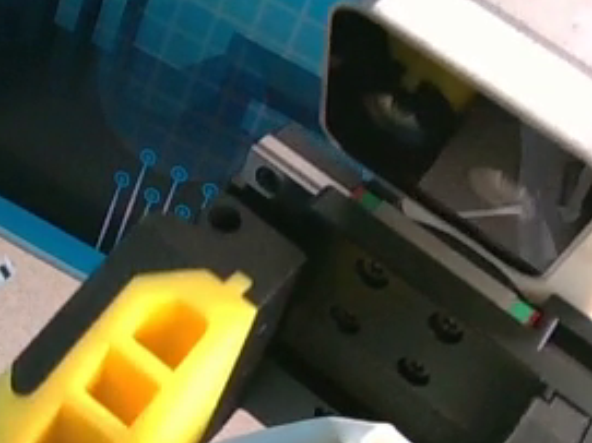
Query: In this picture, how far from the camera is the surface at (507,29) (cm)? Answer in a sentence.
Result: The surface at (507,29) appears at a camera distance of 10.3 cm.
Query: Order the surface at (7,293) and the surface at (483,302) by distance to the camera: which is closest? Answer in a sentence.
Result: Looking at the surface at (7,293) and the surface at (483,302), the camera sits closer to the surface at (483,302).
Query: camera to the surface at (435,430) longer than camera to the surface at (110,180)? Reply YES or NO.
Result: NO
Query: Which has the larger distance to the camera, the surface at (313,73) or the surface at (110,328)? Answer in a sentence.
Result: Between the surface at (313,73) and the surface at (110,328), the one lying at greater depth is the surface at (313,73).
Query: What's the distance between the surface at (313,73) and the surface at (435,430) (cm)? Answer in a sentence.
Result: The surface at (435,430) lies at a distance from the surface at (313,73) of about 65.4 cm.
